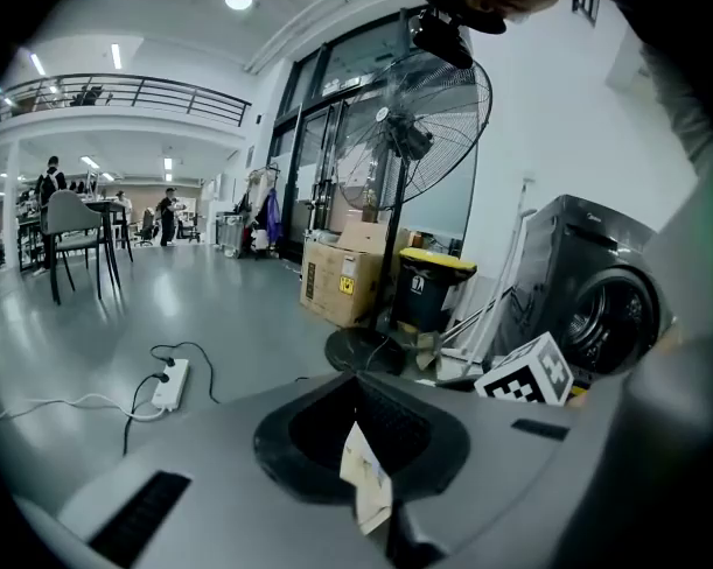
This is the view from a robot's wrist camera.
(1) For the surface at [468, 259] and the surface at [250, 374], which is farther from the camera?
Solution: The surface at [468, 259] is further away.
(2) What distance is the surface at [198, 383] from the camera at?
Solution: 462 mm or so.
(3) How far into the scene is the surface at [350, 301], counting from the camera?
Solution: 1009 mm, roughly.
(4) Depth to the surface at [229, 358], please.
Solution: Around 630 mm.
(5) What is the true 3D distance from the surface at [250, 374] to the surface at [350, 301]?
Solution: ~627 mm
